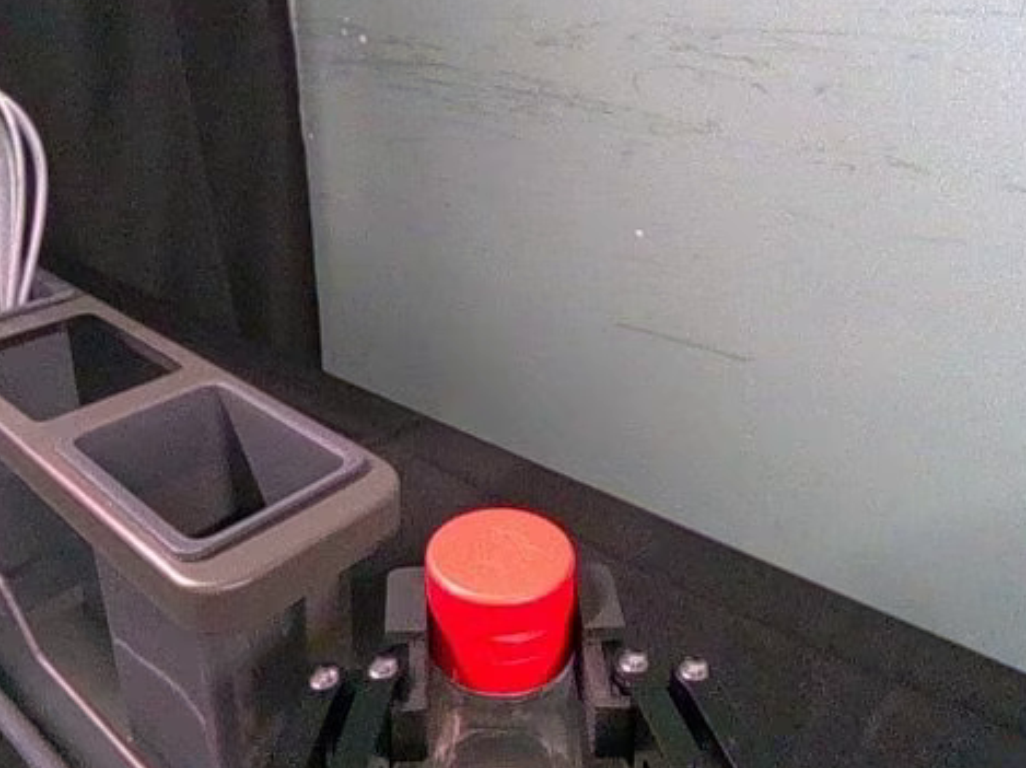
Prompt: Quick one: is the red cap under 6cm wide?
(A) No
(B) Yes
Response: B

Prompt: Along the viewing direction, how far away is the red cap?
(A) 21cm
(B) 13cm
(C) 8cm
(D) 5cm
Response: B

